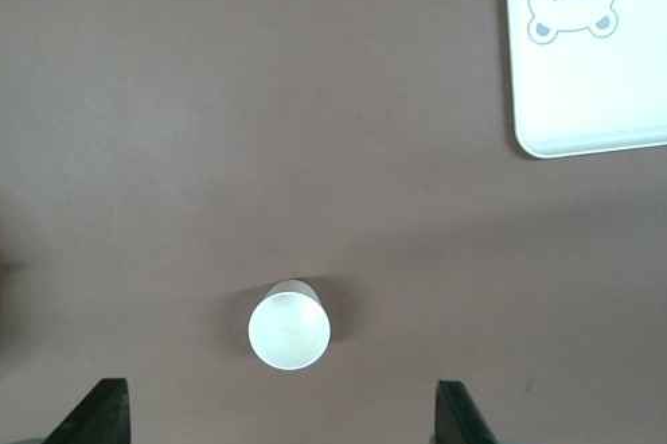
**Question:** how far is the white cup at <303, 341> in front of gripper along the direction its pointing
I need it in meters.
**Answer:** 0.320

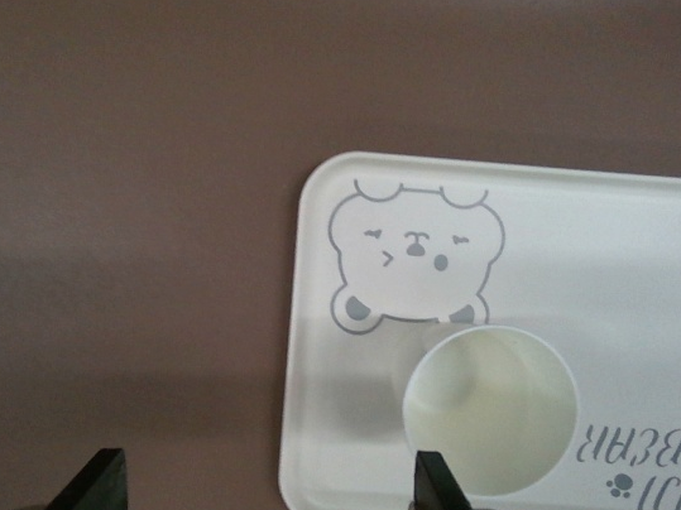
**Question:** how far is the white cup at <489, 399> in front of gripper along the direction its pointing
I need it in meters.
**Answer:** 0.127

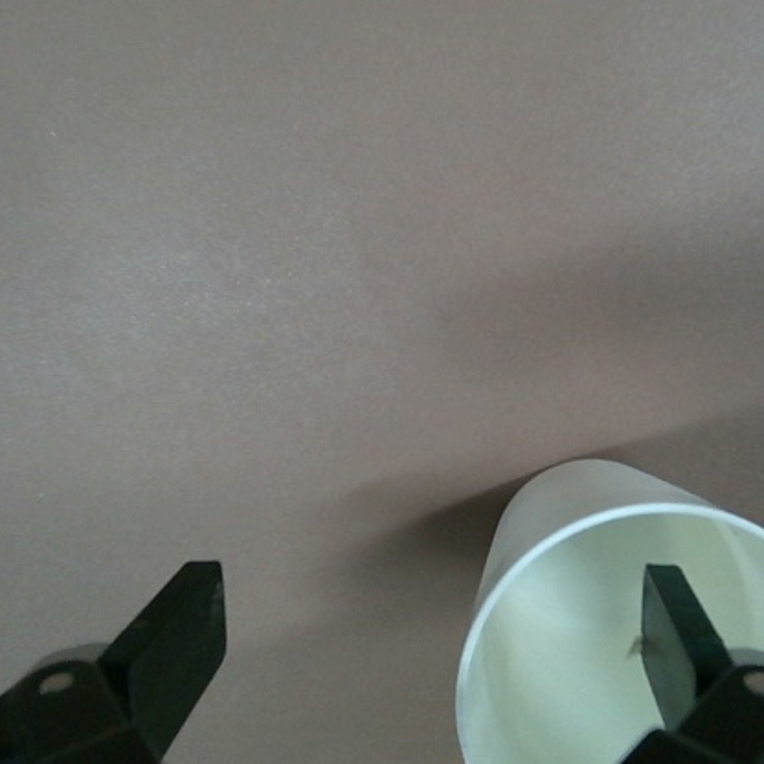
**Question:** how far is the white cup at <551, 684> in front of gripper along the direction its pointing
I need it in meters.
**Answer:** 0.030

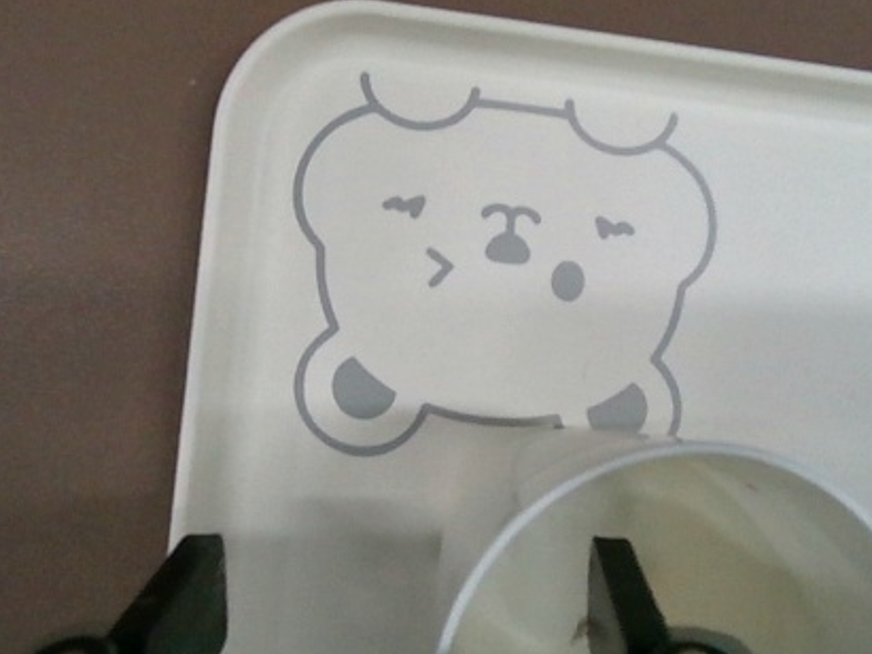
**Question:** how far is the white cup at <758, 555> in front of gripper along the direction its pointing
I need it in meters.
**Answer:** 0.016

